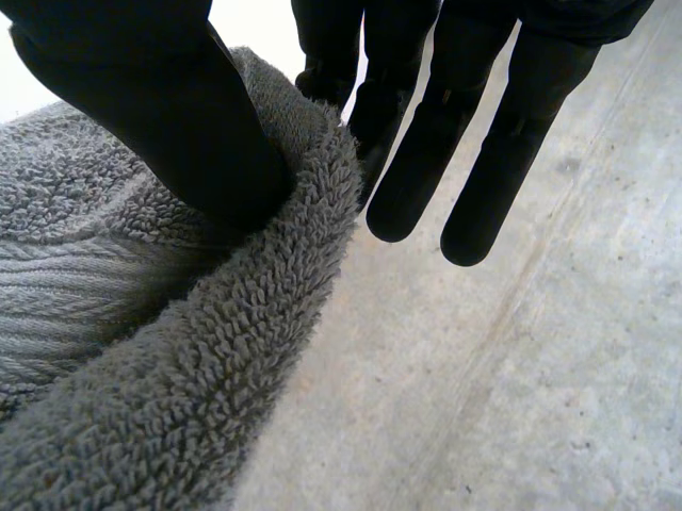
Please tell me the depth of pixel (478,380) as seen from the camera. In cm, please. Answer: 69.9
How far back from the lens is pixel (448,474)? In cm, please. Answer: 64.6
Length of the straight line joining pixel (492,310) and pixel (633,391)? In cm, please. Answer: 23.3
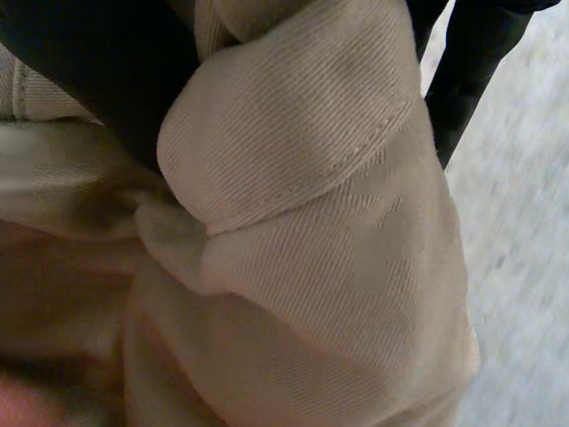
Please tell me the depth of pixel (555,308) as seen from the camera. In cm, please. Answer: 44.2
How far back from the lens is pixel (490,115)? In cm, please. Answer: 52.9
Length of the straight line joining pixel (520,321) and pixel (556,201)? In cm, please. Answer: 15.9
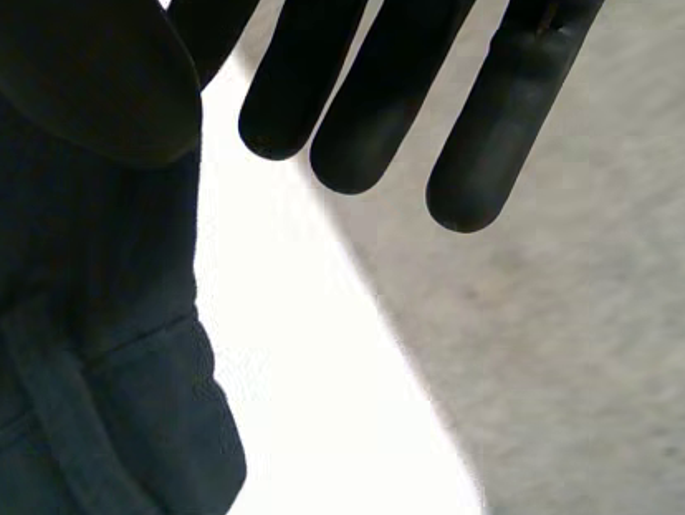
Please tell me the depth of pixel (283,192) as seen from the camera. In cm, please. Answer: 71.8
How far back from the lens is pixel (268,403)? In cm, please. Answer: 53.0
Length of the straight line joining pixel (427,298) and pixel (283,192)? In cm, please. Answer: 21.1
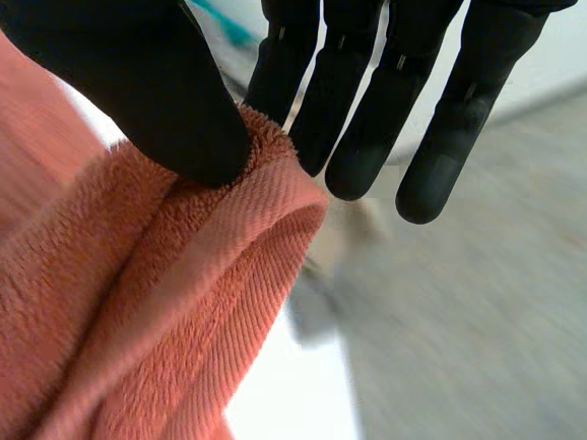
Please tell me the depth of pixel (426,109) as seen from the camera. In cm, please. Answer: 81.2
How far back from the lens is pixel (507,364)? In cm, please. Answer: 56.9
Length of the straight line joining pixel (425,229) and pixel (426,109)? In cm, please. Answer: 25.3
